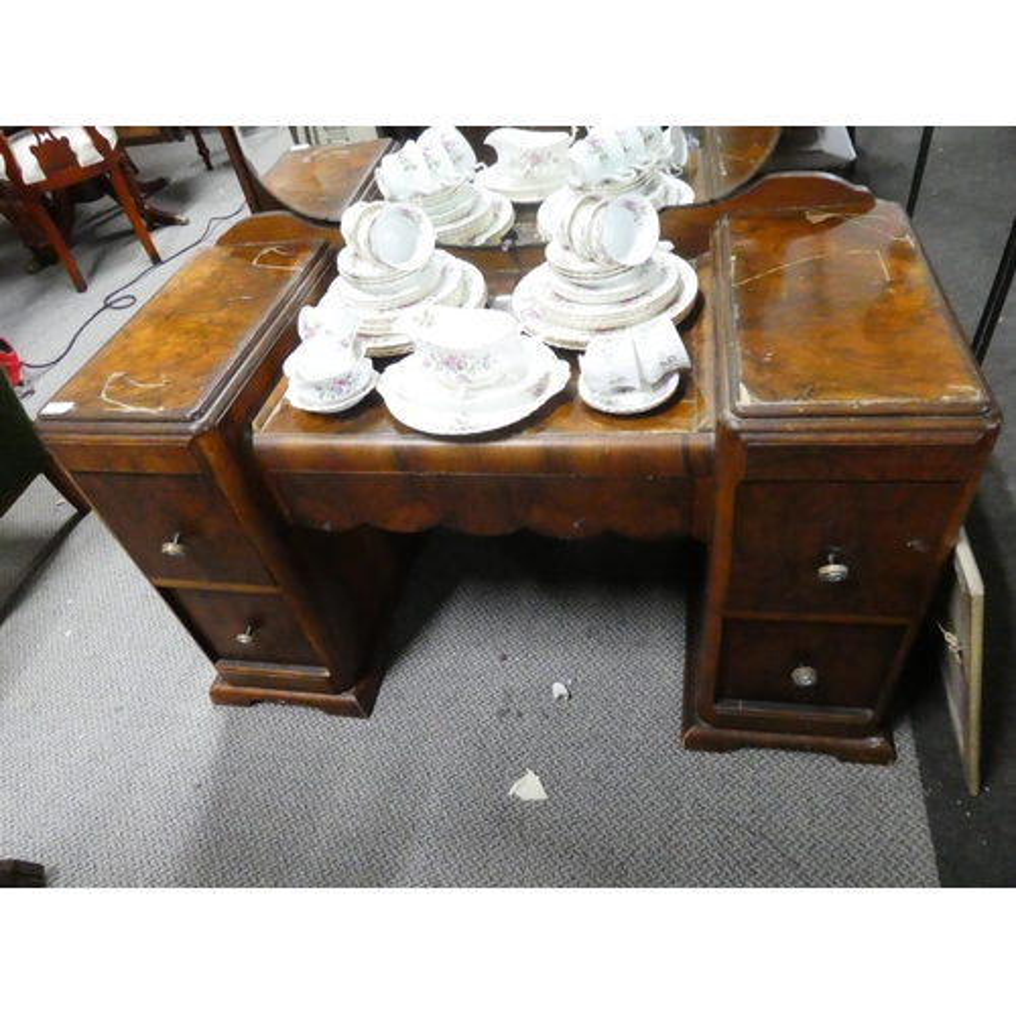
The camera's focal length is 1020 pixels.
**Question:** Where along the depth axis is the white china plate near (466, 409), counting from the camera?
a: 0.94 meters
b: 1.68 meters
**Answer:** b

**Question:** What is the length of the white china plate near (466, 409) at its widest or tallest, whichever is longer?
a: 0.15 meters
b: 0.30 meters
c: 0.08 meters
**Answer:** b

